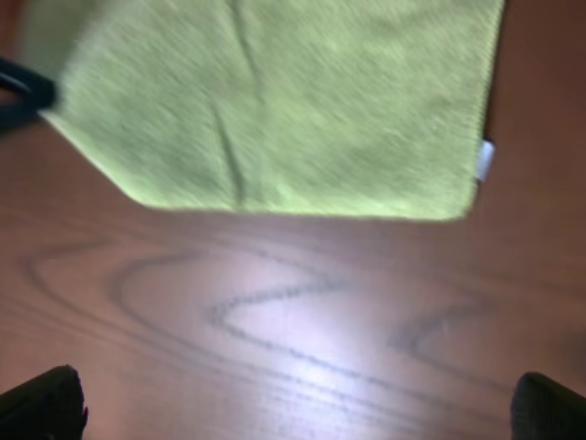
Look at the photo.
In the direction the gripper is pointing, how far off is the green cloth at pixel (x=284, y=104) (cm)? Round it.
22

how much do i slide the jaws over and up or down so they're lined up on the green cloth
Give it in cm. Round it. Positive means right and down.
[-1, -3]

